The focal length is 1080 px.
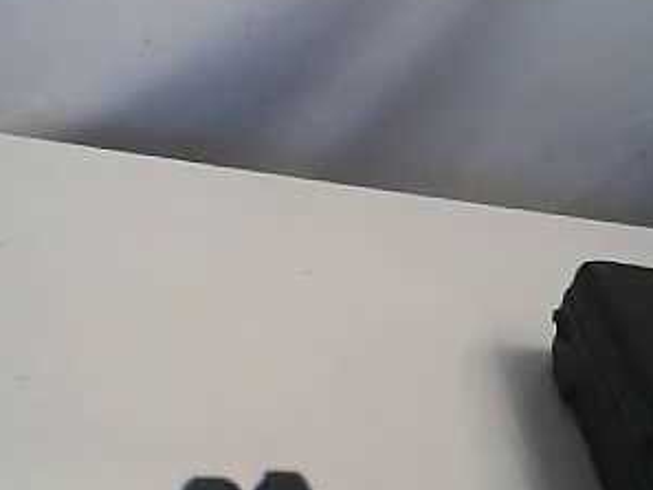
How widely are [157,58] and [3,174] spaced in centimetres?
23.6

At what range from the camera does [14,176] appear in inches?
24.96

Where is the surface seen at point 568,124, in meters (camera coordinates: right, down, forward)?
(0.197, -0.098, 0.917)

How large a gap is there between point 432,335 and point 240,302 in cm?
9.9

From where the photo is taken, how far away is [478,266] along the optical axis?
0.640 m

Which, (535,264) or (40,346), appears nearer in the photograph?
(40,346)

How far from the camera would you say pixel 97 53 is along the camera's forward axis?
833 millimetres

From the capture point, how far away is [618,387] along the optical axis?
0.455m

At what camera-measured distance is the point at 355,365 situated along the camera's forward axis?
0.518m

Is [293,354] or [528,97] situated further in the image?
[528,97]

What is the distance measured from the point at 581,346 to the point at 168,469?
198mm

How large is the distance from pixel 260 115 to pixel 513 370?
394 millimetres

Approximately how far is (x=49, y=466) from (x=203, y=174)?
307 millimetres

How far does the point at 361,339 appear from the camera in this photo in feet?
1.777

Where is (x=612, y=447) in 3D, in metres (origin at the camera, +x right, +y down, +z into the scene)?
(0.116, 0.083, 0.449)

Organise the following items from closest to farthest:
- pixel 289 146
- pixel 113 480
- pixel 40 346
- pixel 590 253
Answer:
pixel 113 480 → pixel 40 346 → pixel 590 253 → pixel 289 146

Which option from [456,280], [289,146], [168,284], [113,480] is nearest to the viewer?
[113,480]

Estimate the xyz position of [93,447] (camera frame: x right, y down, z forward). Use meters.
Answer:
(-0.094, 0.081, 0.426)

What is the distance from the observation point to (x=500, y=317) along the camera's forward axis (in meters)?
0.588

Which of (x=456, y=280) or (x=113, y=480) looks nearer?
(x=113, y=480)

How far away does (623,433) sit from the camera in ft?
1.447

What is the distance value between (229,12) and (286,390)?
0.423 m

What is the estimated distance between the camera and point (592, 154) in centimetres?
93.5
